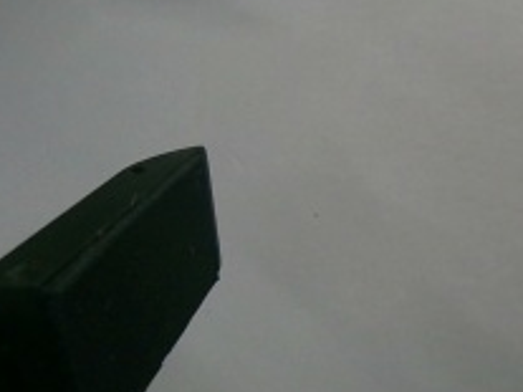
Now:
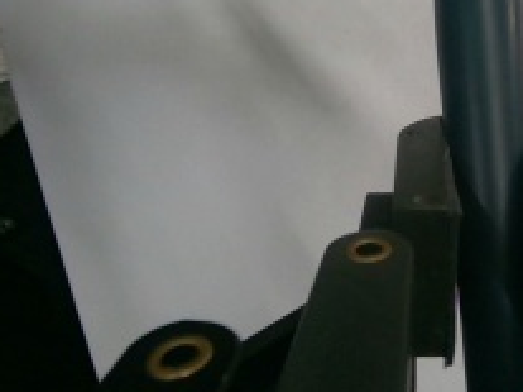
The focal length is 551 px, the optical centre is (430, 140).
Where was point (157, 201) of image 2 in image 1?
out of view
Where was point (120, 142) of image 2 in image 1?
out of view
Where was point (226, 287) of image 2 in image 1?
out of view
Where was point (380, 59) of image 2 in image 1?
out of view
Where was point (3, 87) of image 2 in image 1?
out of view
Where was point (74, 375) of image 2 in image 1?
out of view
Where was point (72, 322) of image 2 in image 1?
out of view
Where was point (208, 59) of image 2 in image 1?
out of view
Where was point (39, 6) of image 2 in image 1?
out of view
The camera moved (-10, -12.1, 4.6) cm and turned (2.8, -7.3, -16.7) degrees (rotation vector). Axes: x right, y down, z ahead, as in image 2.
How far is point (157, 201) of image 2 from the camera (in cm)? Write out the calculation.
Match in image 1: out of view, so can't triangulate
Depth ≈ 21.8 cm
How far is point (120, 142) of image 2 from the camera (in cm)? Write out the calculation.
Match in image 1: out of view, so can't triangulate
Depth ≈ 23.3 cm
